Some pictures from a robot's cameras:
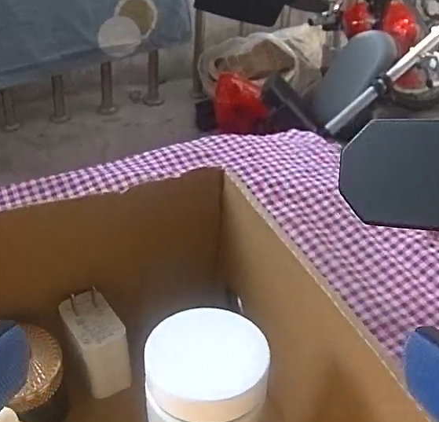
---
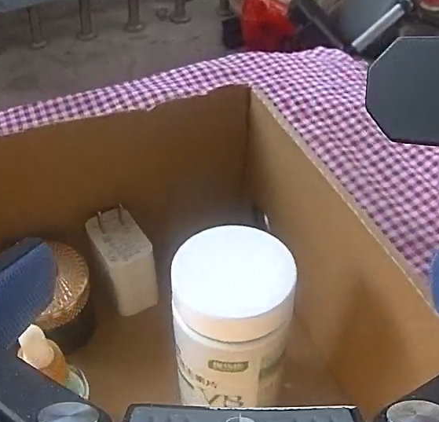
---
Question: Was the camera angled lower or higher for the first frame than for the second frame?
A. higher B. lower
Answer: A. higher

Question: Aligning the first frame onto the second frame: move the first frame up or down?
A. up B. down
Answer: A. up

